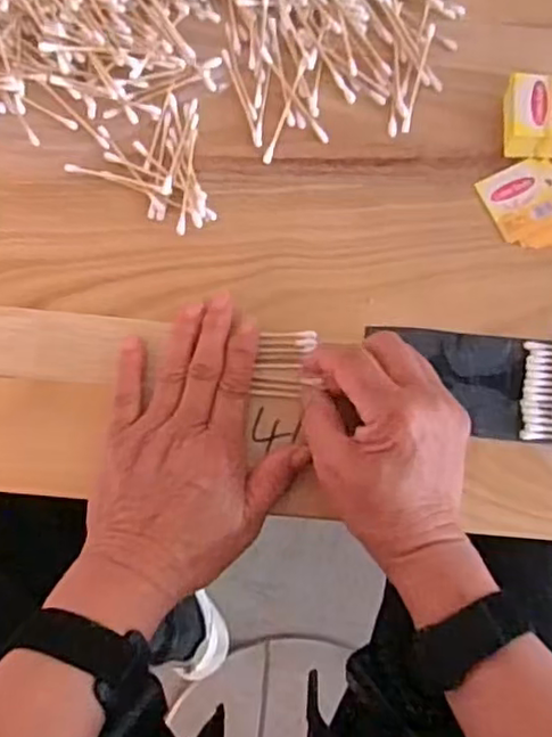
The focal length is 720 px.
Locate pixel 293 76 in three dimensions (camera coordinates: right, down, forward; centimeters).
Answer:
(1.0, -18.6, 45.1)

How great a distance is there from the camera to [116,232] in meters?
0.438

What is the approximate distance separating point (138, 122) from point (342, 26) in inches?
5.56

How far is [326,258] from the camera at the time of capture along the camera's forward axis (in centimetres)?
43.6

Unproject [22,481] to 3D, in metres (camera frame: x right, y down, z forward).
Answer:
(-0.144, 0.063, 0.409)

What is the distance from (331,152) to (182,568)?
26.1 centimetres

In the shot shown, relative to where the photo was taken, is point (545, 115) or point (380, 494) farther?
point (545, 115)

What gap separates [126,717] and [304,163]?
0.324 metres

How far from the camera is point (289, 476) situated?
0.406 m

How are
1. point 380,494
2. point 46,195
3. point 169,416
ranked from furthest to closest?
point 46,195 → point 169,416 → point 380,494

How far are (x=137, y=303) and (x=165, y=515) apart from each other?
0.419 feet

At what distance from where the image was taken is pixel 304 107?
1.471 feet

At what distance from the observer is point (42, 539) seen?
0.489 meters

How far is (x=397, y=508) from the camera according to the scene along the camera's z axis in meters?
0.358

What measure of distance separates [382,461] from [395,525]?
3.1 cm

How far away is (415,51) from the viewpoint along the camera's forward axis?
0.451m

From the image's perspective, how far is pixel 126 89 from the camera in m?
0.442

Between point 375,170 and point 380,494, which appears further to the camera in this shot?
point 375,170

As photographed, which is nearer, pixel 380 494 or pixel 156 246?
pixel 380 494

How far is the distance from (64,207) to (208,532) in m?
0.216

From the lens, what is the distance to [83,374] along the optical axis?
418mm

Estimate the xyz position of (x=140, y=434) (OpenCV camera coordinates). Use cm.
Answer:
(-7.5, 3.5, 39.7)

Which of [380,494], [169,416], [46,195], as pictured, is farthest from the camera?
[46,195]
